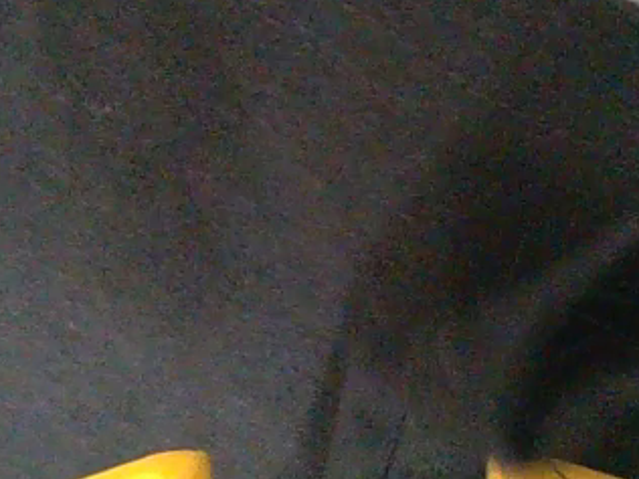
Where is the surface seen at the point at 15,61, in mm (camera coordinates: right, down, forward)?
(-40, -23, 103)

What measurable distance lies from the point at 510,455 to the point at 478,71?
4.2 centimetres

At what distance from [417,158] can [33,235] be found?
0.204 feet

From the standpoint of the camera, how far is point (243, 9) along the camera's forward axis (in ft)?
0.29

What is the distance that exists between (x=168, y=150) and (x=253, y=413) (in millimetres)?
43

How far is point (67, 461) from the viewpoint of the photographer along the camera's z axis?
14.4 centimetres

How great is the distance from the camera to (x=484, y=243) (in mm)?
89

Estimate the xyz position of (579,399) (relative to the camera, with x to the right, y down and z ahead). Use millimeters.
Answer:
(30, 18, 91)

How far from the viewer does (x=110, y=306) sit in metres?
0.12

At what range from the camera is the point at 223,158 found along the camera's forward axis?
9.8 centimetres

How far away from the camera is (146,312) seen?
0.12 metres

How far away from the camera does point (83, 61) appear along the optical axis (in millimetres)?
99

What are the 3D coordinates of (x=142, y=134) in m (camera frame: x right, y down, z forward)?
(-0.023, -0.014, 0.101)

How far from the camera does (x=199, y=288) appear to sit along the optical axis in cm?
11.2

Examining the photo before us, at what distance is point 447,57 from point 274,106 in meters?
0.02

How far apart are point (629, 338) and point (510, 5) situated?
3.9 centimetres

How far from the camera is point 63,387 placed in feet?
0.44

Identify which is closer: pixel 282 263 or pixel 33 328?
pixel 282 263

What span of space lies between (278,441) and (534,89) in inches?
2.73

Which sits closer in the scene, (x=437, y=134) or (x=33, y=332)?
(x=437, y=134)

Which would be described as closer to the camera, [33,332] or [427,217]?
[427,217]
